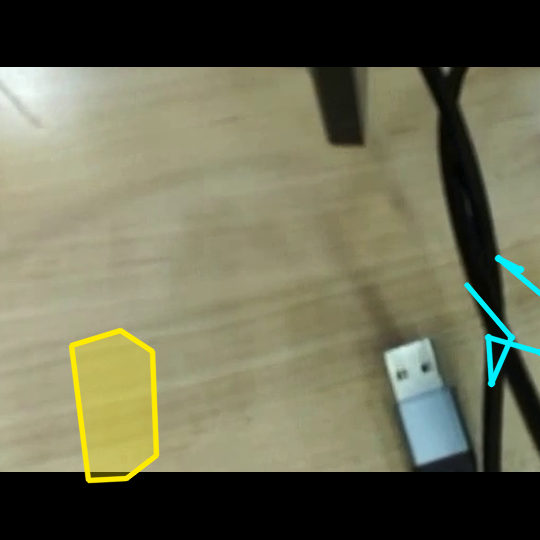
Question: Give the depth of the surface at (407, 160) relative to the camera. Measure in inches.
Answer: ~8.0 inches

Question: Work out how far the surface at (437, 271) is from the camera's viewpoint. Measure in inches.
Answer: ~7.7 inches

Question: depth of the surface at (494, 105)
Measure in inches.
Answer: ~8.3 inches

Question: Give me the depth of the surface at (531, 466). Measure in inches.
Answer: ~7.1 inches

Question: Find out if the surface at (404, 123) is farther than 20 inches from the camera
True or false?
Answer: false

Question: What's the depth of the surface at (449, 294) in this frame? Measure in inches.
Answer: ~7.6 inches

